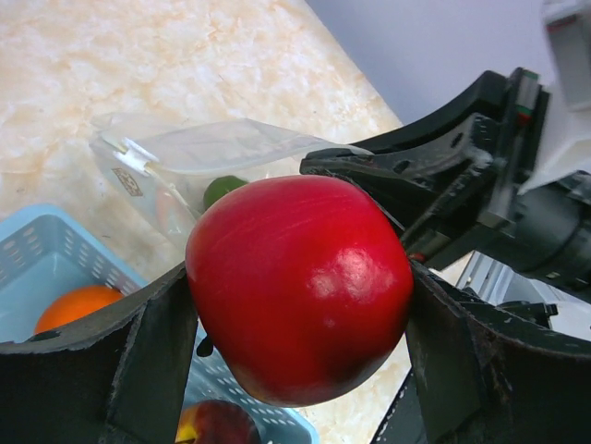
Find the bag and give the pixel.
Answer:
(194, 153)

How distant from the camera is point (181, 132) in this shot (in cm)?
42.2

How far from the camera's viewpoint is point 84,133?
37.2cm

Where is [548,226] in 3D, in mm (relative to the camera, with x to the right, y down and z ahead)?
(113, 2, 162)

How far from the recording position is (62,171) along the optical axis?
35.0cm

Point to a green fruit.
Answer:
(222, 190)

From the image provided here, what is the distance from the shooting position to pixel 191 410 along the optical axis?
0.964ft

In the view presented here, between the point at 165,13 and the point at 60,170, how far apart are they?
10.65 inches

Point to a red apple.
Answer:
[305, 268]

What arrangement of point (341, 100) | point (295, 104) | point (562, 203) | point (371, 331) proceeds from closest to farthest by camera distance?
point (371, 331) < point (562, 203) < point (295, 104) < point (341, 100)

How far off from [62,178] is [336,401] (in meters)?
0.37

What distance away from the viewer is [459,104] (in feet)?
0.54

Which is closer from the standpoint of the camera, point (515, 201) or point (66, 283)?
point (515, 201)

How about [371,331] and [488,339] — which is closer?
[488,339]

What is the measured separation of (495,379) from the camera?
7.3cm

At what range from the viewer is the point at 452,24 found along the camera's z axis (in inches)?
22.61

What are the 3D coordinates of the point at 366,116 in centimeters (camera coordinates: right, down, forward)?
(11.3, -18.2, 61.8)

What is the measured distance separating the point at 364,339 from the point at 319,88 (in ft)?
1.78

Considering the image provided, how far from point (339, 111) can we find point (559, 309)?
0.41 m

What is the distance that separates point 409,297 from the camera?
0.387ft
